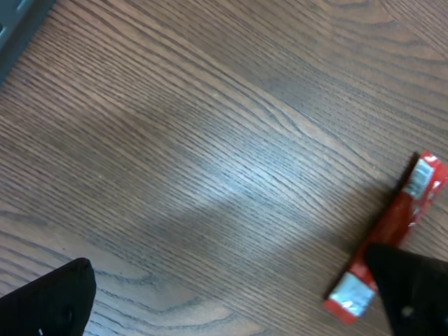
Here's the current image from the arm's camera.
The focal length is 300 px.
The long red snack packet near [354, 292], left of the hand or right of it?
I'm going with right.
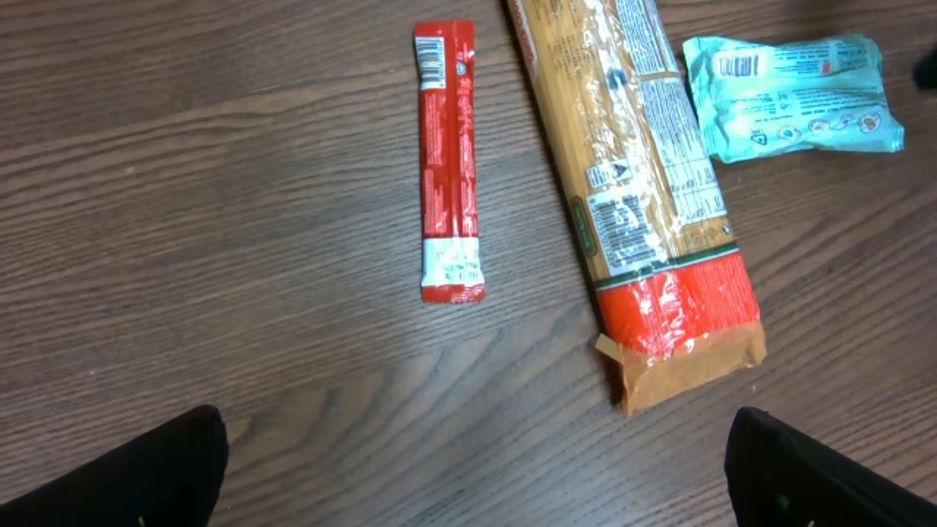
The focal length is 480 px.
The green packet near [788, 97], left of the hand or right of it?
I'm going with right.
